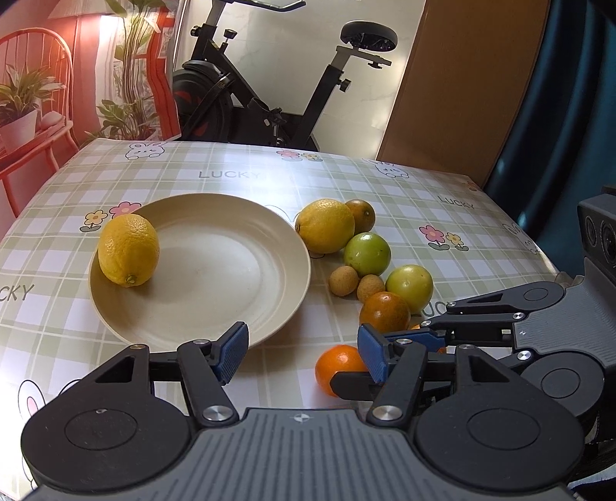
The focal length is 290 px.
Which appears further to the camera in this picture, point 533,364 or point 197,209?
point 197,209

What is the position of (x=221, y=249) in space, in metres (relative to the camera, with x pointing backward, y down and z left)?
(-0.270, -0.010, 0.077)

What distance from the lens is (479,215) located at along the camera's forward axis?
470 millimetres

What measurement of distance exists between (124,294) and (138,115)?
3.285 feet

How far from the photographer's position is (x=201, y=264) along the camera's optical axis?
0.25 meters

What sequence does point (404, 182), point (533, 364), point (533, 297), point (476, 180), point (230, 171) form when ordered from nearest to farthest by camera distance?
point (533, 364) → point (533, 297) → point (230, 171) → point (404, 182) → point (476, 180)

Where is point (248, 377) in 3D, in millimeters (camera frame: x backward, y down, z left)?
(-190, 83, 38)

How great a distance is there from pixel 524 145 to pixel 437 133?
23.9cm

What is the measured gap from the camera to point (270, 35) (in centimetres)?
104.1

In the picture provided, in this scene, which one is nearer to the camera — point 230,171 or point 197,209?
point 197,209

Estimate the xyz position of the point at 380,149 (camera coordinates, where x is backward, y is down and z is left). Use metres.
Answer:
(-0.717, -0.299, -0.212)

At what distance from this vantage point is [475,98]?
532mm

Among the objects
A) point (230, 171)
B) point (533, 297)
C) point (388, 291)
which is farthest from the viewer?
point (230, 171)

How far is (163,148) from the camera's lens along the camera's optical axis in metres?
0.43

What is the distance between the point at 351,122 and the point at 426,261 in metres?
1.09

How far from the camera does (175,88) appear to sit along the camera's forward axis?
1.02 m

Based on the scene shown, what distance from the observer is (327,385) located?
174 mm

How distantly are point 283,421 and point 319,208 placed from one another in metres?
0.23

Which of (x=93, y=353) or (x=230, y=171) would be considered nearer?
(x=93, y=353)

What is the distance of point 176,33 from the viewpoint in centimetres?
83.2

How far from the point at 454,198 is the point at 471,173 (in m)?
0.25

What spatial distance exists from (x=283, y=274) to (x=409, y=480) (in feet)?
0.74

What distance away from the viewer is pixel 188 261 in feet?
0.82
